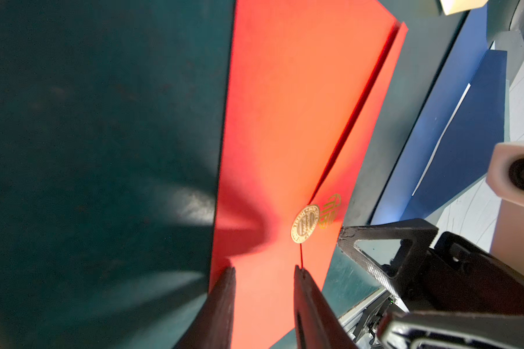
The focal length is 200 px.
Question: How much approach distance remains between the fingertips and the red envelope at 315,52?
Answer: Close to 30 mm.

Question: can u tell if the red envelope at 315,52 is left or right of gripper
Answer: Right, I think.

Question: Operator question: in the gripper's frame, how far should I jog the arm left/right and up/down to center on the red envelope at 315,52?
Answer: Go 20 mm to the right and 92 mm up.

